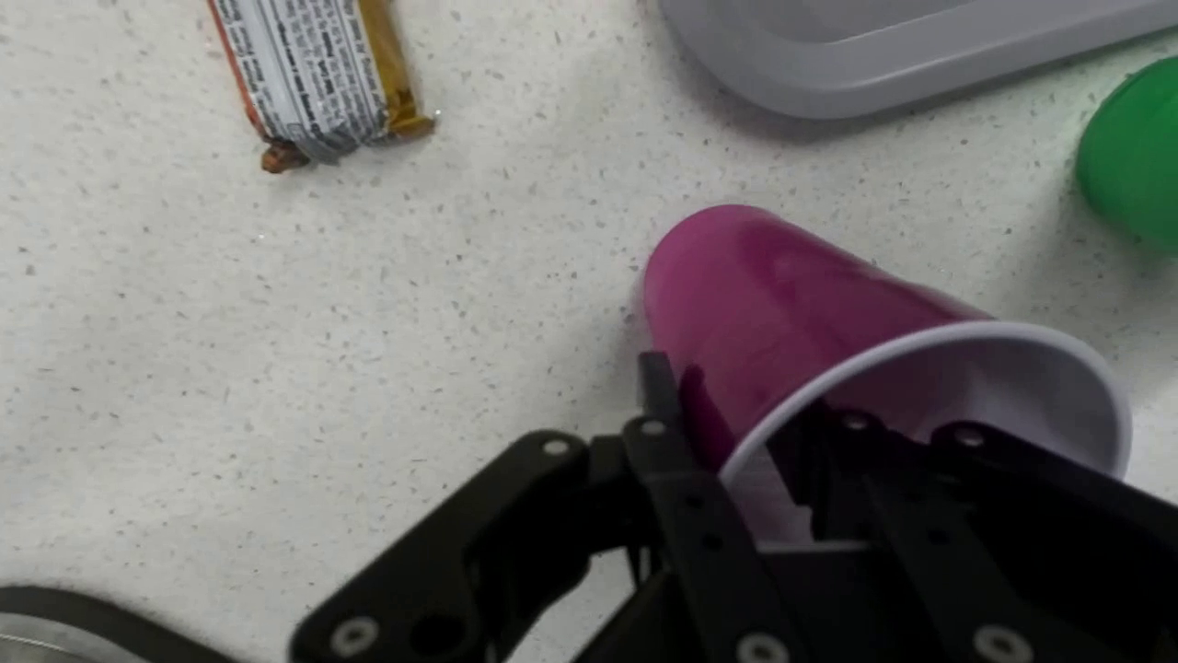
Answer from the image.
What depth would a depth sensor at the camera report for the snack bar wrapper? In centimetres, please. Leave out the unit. 17.6
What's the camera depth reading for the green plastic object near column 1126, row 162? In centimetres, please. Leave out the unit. 21.1
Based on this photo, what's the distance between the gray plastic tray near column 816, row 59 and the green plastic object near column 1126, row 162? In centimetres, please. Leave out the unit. 10.5
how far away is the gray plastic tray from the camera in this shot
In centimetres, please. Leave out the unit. 20.3
